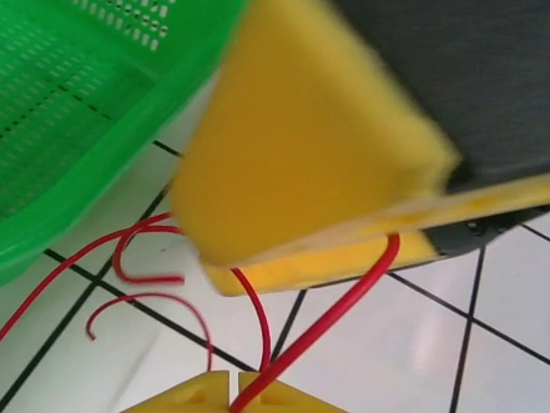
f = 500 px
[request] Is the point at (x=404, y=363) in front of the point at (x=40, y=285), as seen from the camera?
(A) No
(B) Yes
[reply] (A) No
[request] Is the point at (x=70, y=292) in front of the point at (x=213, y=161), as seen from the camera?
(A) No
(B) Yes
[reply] (A) No
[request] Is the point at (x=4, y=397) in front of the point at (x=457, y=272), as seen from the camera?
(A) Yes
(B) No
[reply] (A) Yes
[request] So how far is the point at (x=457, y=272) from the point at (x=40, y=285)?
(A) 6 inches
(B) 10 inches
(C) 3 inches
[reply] (B) 10 inches
